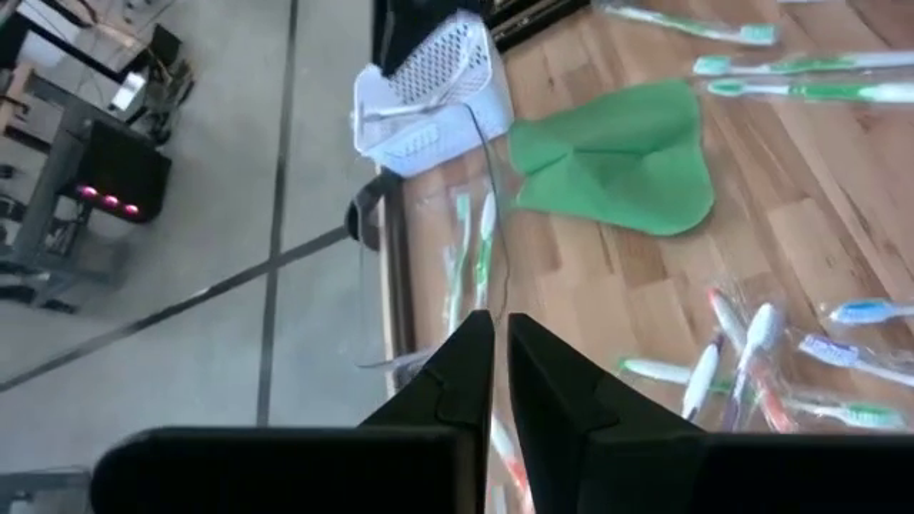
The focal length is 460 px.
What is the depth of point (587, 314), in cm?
43.6
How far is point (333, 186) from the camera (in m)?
2.184
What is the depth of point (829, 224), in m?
0.360
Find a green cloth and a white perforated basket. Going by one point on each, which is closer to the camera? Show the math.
Green cloth: at (607, 157), depth ≈ 45.5 cm
White perforated basket: at (407, 143), depth ≈ 55.3 cm
Depths: 45.5 < 55.3
Answer: green cloth
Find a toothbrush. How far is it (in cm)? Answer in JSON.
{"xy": [711, 64], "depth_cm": 45.1}
